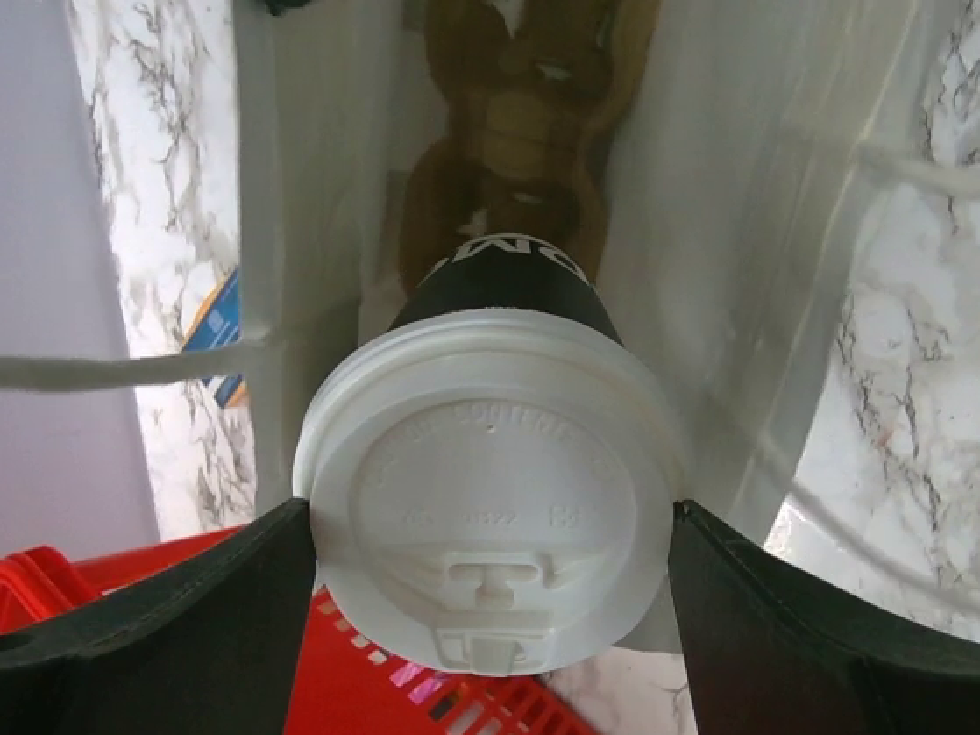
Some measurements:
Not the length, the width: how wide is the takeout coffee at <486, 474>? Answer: 8.2 centimetres
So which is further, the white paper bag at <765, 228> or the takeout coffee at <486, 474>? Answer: The white paper bag
